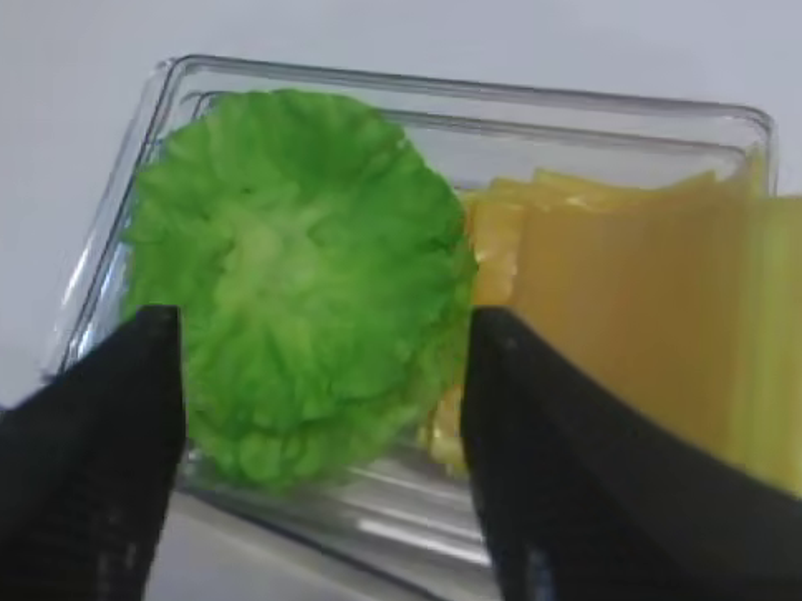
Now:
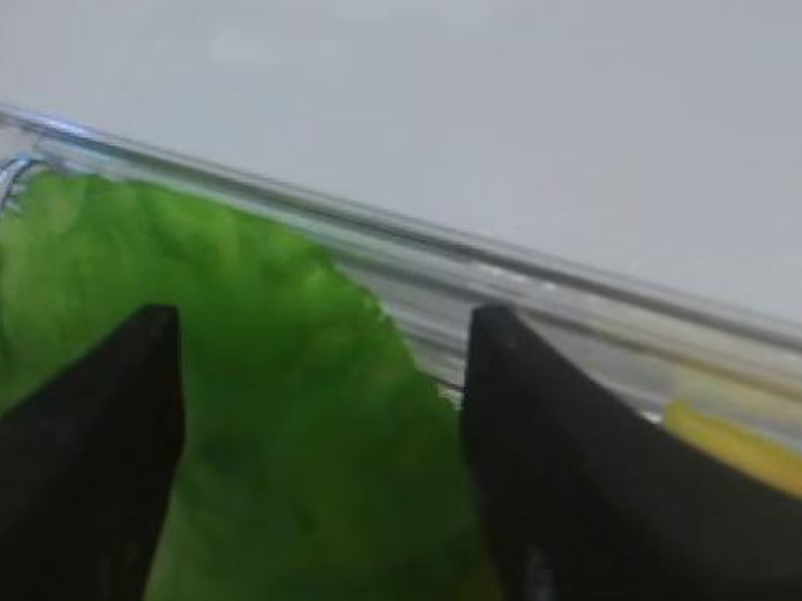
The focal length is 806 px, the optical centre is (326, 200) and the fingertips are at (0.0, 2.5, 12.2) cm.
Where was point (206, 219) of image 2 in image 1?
[319, 102]
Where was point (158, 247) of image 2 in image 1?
[291, 120]
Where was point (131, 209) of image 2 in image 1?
[277, 103]
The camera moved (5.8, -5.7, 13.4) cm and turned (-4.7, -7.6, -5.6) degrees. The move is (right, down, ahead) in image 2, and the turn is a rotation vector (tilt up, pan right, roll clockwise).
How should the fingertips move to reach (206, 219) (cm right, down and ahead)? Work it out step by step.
In image 1: (319, 102)
Lens distortion: small
With the camera's turn undone = (319, 102) rotated by (4.7, 7.6, 5.6) degrees = (440, 38)
Disparity in x = 440 − 206 = 234 px
Pixels from centre = 440 − 326 = 114 px
Depth = (focal length × move right − pixels from centre × move ahead) ÷ disparity = (806 × 5.8 − 114 × 13.4) ÷ 234 = (4674.8 − 1527.6) ÷ 234 = 3147.2 ÷ 234 = 13.4 cm
Right of the camera = (x − centre x) × depth ÷ focal length = (206 − 326) × 13.4 ÷ 806 = -2.0 cm
Down from the camera = (y − centre y) × depth ÷ focal length = (219 − 200) × 13.4 ÷ 806 = 0.3 cm
From the fingertips = (right, down, depth) − fingertips = (-2.0, 0.3, 13.4) − (0.0, 2.5, 12.2) = (-2.0, -2.2, 1.2) cm
Between the fingers? no
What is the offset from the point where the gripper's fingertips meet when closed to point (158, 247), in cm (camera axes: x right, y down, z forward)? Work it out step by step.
In image 1: (291, 120)
Lens distortion: small
With the camera's turn undone = (291, 120) rotated by (4.7, 7.6, 5.6) degrees = (410, 54)
Disparity in x = 410 − 158 = 252 px
Pixels from centre = 410 − 326 = 84 px
Depth = (focal length × move right − pixels from centre × move ahead) ÷ disparity = (806 × 5.8 − 84 × 13.4) ÷ 252 = (4674.8 − 1125.6) ÷ 252 = 3549.2 ÷ 252 = 14.1 cm
Right of the camera = (x − centre x) × depth ÷ focal length = (158 − 326) × 14.1 ÷ 806 = -2.9 cm
Down from the camera = (y − centre y) × depth ÷ focal length = (247 − 200) × 14.1 ÷ 806 = 0.8 cm
From the fingertips = (right, down, depth) − fingertips = (-2.9, 0.8, 14.1) − (0.0, 2.5, 12.2) = (-2.9, -1.7, 1.9) cm
Between the fingers? no
